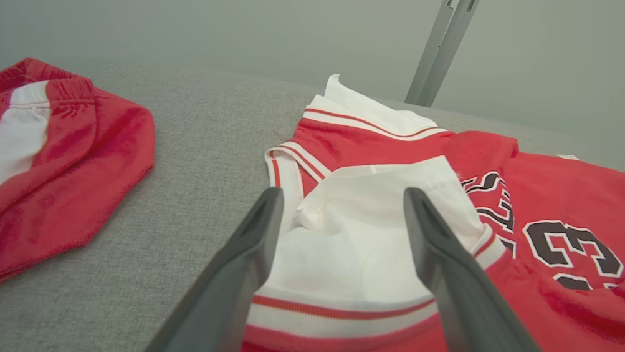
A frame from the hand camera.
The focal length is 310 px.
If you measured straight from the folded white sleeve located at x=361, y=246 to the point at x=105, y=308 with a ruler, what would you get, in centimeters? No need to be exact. Approx. 13 centimeters
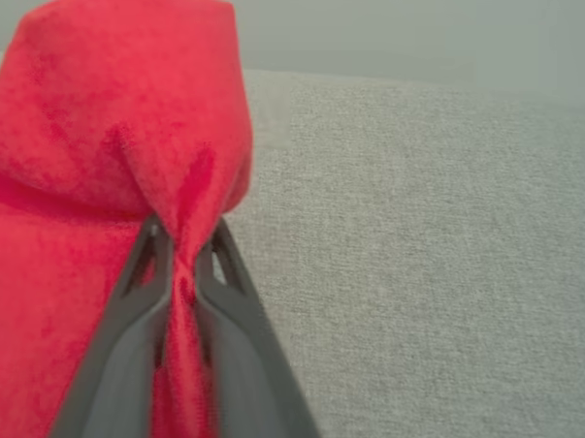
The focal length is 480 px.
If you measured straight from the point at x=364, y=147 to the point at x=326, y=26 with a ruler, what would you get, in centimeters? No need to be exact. Approx. 35 centimeters
